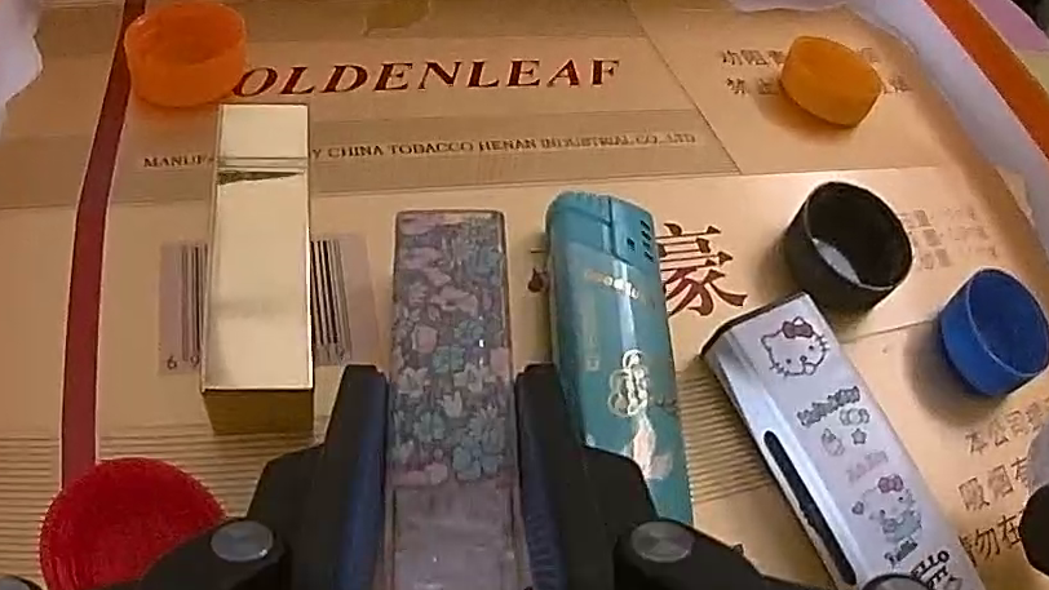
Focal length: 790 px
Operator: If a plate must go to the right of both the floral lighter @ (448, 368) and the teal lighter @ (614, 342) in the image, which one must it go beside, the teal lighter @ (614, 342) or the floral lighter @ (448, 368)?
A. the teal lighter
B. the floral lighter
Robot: A
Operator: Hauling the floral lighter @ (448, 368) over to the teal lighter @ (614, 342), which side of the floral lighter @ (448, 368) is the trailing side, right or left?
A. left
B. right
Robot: A
